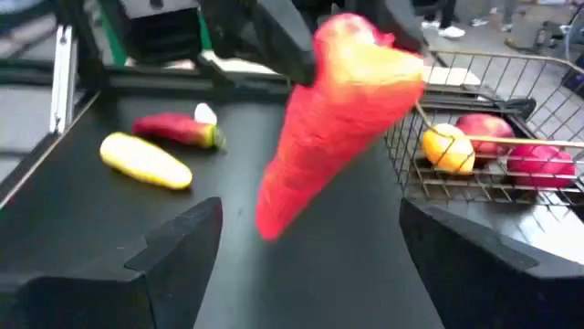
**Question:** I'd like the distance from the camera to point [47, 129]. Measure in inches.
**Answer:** 16.5 in

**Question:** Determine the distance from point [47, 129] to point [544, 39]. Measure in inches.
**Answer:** 162.8 in

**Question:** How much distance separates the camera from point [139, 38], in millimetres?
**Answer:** 149 mm

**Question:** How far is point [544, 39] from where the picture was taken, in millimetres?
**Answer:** 3031 mm

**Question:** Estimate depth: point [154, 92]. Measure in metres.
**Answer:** 0.507 m

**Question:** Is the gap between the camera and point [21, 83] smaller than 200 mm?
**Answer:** No

